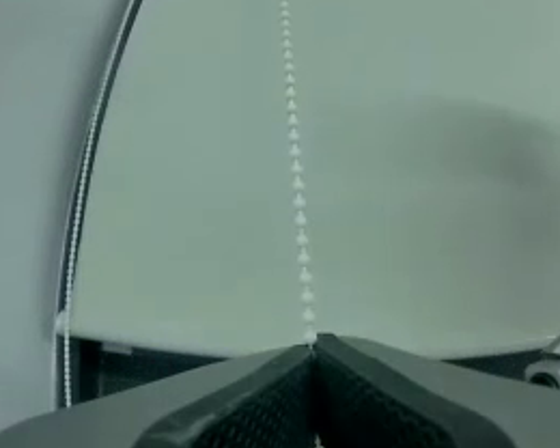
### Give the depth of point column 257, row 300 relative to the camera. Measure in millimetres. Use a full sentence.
From the viewpoint of this photo, point column 257, row 300 is 268 millimetres away.

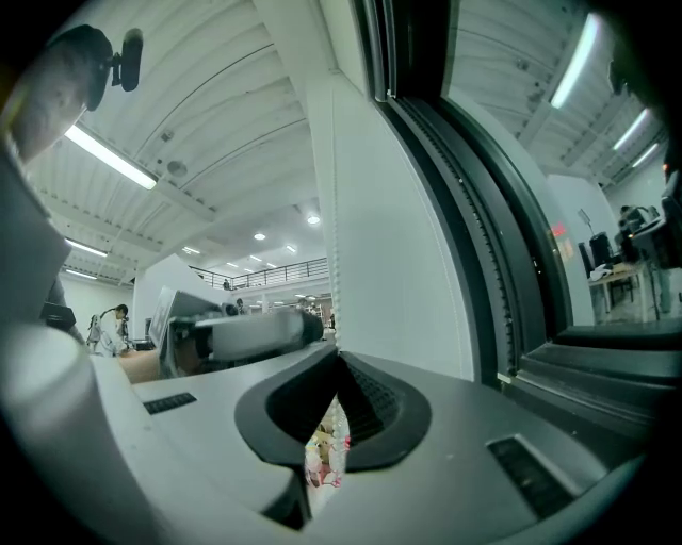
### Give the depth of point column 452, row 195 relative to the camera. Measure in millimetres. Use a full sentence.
From the viewpoint of this photo, point column 452, row 195 is 259 millimetres away.

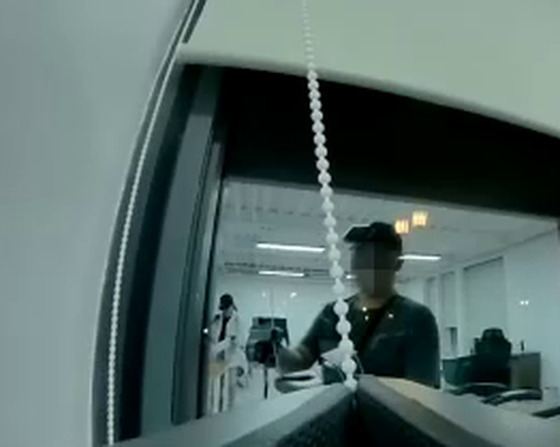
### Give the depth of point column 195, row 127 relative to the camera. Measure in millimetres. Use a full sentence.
From the viewpoint of this photo, point column 195, row 127 is 377 millimetres away.

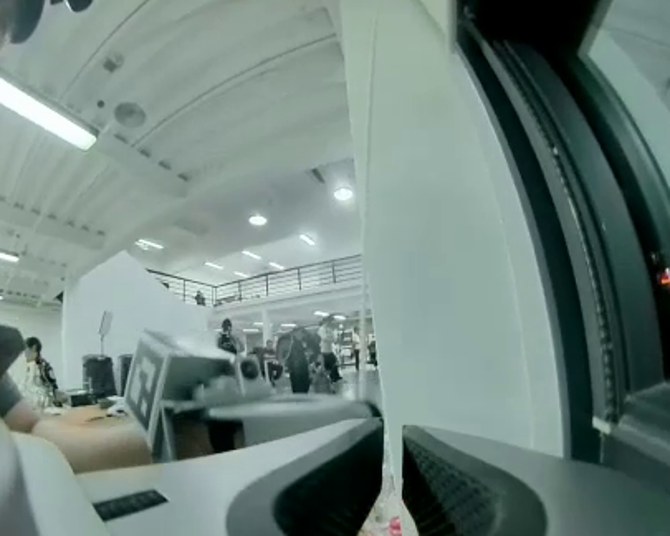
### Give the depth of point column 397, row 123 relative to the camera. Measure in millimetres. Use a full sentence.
From the viewpoint of this photo, point column 397, row 123 is 402 millimetres away.

